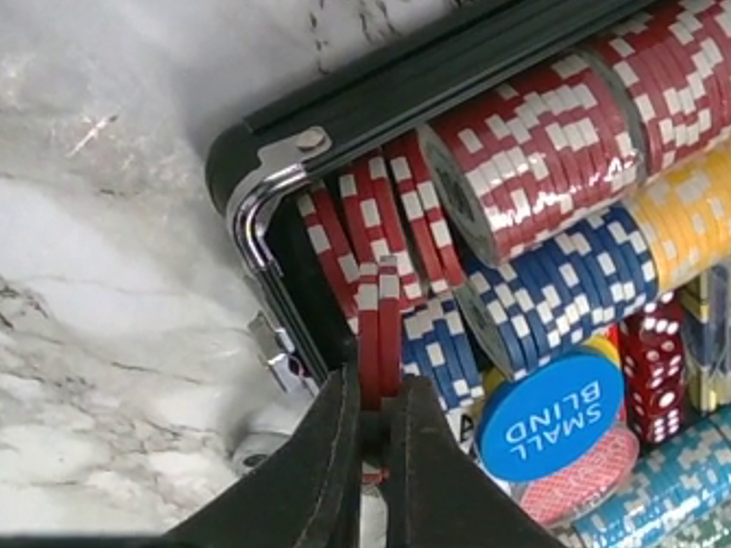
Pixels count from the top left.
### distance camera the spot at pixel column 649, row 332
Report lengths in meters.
It's about 0.270 meters away.

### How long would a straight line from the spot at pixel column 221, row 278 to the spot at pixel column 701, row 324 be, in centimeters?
approx 16.1 centimeters

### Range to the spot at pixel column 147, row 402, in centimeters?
24.0 centimeters.

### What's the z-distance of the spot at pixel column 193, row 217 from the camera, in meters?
It's roughly 0.210 meters from the lens.

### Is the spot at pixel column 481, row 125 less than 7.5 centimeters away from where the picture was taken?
no

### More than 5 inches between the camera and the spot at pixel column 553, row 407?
yes

